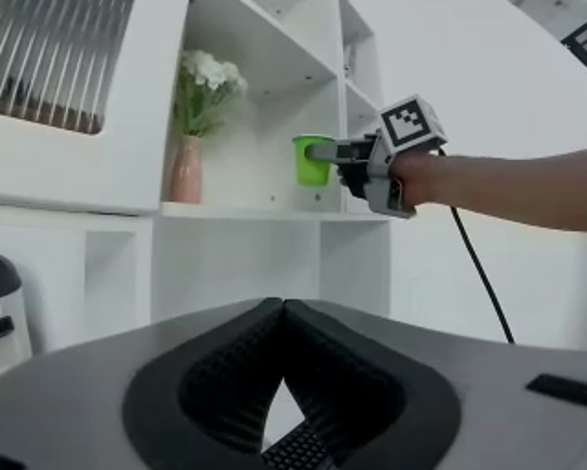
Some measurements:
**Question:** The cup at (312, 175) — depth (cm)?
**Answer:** 43.6 centimetres.

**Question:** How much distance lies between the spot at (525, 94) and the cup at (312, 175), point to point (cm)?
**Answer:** 147.4 centimetres.

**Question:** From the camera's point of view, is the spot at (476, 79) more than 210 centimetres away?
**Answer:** No.

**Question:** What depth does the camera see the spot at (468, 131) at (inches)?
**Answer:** 39.3 inches.

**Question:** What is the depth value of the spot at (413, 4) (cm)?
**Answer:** 96.6 centimetres.

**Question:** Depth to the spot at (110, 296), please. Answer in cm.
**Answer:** 30.2 centimetres.

